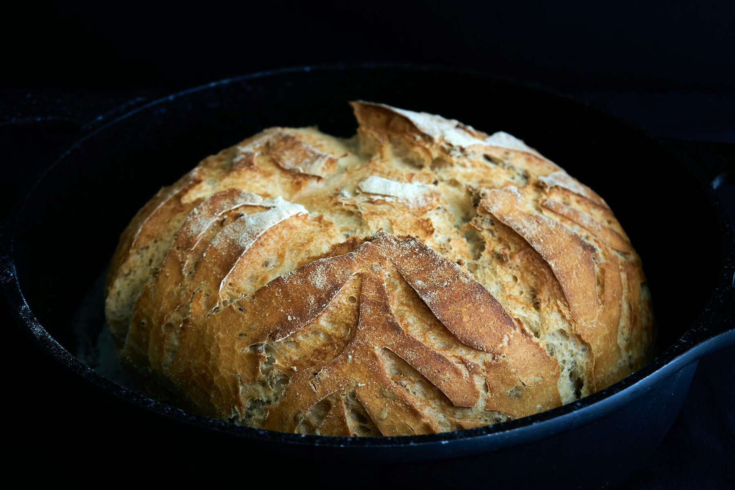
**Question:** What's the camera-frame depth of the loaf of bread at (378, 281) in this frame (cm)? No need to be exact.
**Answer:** 44 cm

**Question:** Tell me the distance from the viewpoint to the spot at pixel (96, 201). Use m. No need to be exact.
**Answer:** 0.58 m

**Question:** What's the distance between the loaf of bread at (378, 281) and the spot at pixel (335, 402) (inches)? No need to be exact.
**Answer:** 2 in

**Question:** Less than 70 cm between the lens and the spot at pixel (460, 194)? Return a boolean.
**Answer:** true

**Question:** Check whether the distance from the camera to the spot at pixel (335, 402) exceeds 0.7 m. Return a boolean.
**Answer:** false

